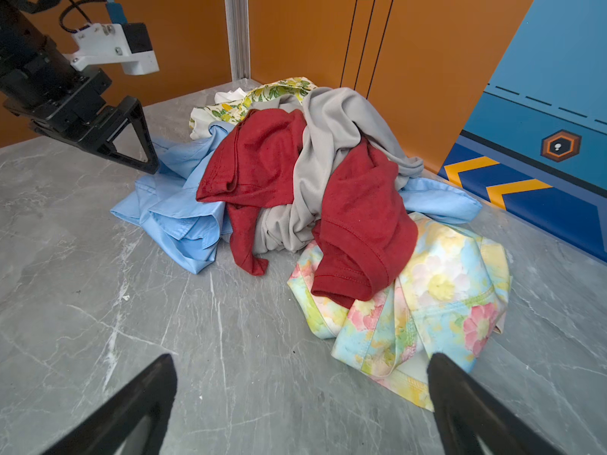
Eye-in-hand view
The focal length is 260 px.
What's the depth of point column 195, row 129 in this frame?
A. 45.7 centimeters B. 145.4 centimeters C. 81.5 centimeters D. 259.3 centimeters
A

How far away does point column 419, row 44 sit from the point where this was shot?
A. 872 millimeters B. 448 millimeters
B

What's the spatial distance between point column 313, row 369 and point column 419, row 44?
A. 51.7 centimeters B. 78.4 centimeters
A

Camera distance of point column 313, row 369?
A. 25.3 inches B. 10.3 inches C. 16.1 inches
B

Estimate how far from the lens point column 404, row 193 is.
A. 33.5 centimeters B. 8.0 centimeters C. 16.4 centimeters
A

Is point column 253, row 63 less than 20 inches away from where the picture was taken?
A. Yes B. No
B

